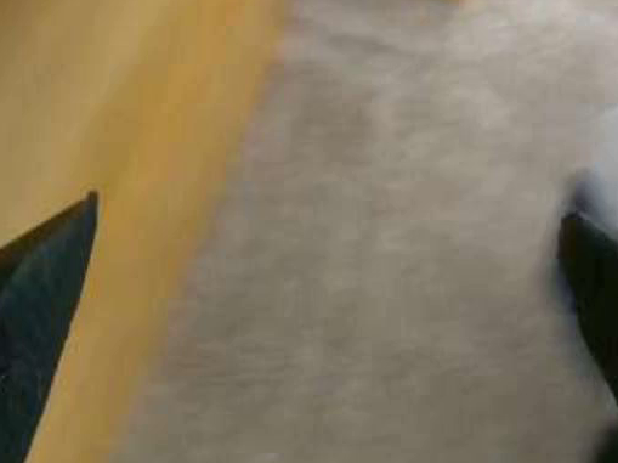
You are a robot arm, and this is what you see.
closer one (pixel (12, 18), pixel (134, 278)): pixel (134, 278)
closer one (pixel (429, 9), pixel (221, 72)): pixel (221, 72)
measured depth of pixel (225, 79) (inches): 18.4
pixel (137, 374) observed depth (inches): 17.1
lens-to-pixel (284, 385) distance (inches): 17.3
